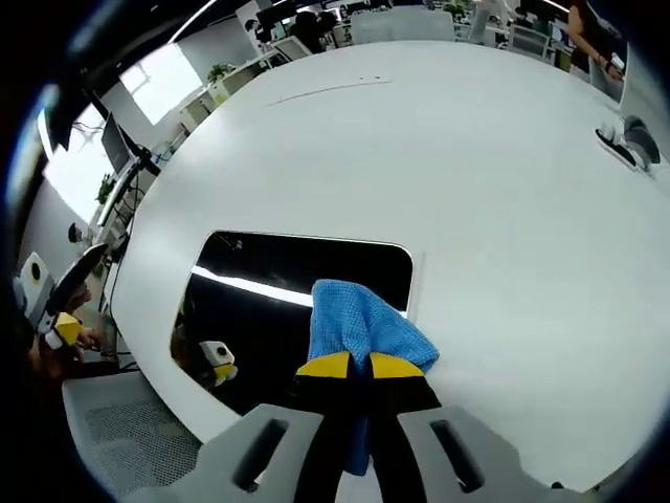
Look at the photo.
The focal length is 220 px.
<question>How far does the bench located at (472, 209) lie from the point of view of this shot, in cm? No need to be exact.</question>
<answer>15 cm from the camera.</answer>
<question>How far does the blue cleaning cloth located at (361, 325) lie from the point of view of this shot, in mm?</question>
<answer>I'd estimate 113 mm.</answer>
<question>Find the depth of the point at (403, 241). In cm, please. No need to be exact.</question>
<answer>Approximately 16 cm.</answer>
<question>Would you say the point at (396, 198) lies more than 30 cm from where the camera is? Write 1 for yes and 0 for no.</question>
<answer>0</answer>
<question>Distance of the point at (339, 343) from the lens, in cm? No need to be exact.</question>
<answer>I'd say 11 cm.</answer>
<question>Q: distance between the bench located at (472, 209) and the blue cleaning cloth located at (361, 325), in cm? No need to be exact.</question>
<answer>Around 13 cm, point to point.</answer>
